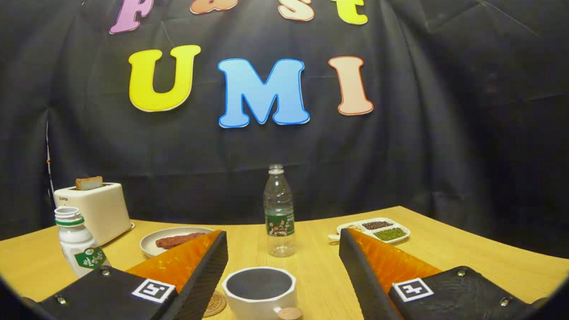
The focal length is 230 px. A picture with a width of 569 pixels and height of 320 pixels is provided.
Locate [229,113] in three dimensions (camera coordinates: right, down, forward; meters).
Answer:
(-0.193, -0.183, 0.786)

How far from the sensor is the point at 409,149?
85.1 cm

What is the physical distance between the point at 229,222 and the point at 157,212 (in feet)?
0.91

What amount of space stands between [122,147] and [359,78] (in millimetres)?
974

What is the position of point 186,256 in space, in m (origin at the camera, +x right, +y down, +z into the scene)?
(-0.051, 0.060, 0.107)

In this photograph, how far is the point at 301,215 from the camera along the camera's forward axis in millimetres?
846

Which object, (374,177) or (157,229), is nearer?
(157,229)

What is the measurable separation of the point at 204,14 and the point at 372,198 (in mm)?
1110

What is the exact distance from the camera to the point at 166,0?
0.70 meters

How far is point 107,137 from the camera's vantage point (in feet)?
2.30

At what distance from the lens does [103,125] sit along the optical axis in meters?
0.69

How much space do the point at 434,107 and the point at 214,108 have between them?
33.94 inches

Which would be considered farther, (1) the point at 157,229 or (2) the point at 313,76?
(2) the point at 313,76

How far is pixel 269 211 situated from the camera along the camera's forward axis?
0.47 m

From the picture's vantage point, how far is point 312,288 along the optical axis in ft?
1.08

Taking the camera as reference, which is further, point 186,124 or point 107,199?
point 186,124

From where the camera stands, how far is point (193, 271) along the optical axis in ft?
0.30
